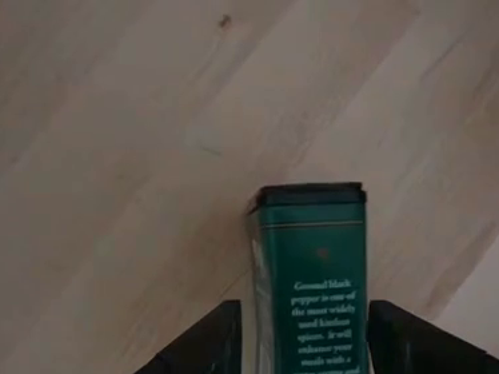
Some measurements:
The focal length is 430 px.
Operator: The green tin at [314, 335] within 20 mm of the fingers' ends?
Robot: Yes.
